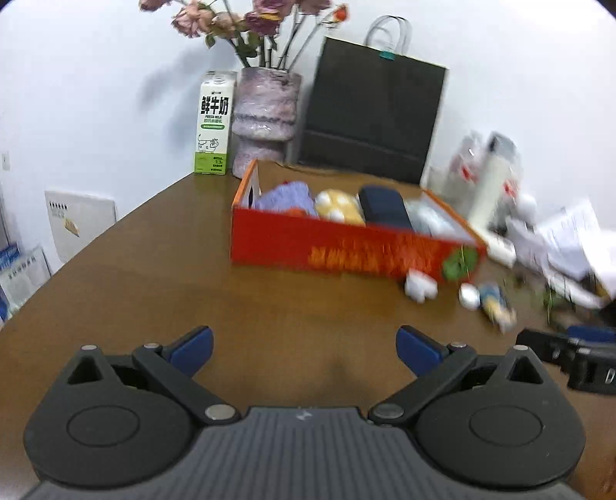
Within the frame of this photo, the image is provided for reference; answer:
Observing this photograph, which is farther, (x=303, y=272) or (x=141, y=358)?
(x=303, y=272)

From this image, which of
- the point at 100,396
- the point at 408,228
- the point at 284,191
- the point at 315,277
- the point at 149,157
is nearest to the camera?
the point at 100,396

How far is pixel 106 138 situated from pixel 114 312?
73.5 centimetres

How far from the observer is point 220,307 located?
26.1 centimetres

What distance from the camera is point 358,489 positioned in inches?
1.44

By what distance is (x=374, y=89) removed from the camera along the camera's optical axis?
1.553 ft

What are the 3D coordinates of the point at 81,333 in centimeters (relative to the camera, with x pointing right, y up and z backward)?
(-19.9, -6.7, -19.1)

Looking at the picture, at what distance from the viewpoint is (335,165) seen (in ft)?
1.813

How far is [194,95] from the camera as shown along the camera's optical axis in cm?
59.8

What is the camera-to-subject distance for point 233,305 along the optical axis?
0.873 feet

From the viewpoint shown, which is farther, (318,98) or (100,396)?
(318,98)

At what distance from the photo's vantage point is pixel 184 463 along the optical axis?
0.040m

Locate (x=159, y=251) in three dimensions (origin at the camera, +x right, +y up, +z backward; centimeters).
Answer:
(-17.8, 0.7, -31.9)

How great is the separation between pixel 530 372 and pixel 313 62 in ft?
2.193

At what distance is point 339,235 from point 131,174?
28.53 inches

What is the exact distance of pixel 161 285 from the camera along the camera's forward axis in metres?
0.268

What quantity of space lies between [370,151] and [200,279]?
1.356ft

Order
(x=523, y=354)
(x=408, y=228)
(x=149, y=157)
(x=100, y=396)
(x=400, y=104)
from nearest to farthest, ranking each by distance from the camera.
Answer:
1. (x=100, y=396)
2. (x=523, y=354)
3. (x=408, y=228)
4. (x=400, y=104)
5. (x=149, y=157)

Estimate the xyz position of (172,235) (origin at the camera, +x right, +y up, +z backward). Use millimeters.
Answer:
(-178, 30, -354)

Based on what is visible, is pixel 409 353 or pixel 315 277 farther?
pixel 315 277

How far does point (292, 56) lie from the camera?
0.526 meters

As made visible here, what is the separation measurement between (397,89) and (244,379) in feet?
1.776

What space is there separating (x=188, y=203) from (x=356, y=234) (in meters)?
0.296
